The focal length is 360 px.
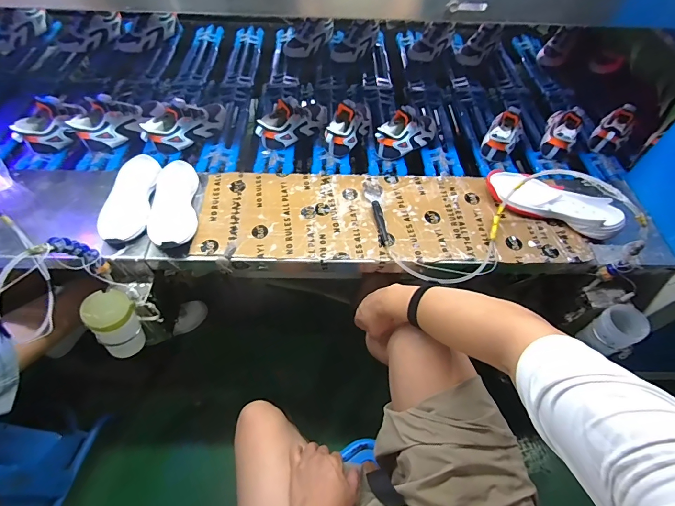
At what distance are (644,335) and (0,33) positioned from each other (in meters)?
1.683

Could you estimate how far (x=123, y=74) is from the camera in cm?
110.8

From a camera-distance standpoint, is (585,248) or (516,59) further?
(516,59)

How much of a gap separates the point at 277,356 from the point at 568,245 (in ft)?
2.919

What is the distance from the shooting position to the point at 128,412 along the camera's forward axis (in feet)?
3.413

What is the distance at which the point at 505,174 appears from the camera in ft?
2.491

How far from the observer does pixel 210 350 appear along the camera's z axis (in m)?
1.169

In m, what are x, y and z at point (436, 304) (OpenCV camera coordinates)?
(0.131, 0.068, 0.472)

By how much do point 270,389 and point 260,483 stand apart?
0.625 meters

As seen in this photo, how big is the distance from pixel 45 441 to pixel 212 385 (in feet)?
1.360

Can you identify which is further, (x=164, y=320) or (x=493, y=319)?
(x=164, y=320)

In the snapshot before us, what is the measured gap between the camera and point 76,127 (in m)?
0.777

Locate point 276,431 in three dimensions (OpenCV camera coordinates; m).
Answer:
(-0.104, 0.303, 0.609)

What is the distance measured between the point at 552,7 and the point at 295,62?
72.4cm

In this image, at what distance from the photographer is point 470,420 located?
47.0 centimetres

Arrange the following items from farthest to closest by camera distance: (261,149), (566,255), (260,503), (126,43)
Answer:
1. (126,43)
2. (261,149)
3. (566,255)
4. (260,503)

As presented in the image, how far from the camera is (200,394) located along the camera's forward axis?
44.14 inches

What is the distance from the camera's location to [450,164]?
868 mm

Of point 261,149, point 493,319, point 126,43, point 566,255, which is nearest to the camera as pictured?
point 493,319

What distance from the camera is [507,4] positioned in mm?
564

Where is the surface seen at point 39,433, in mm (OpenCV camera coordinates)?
(-755, 459, 911)

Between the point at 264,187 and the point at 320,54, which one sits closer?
the point at 264,187

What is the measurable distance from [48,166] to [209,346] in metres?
0.662
